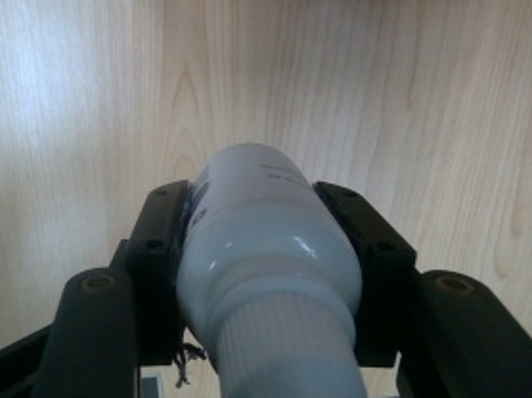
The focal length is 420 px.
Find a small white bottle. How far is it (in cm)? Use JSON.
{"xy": [268, 280], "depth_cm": 6.6}
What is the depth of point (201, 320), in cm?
7.3
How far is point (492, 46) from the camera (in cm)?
22.9
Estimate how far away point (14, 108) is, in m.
0.214
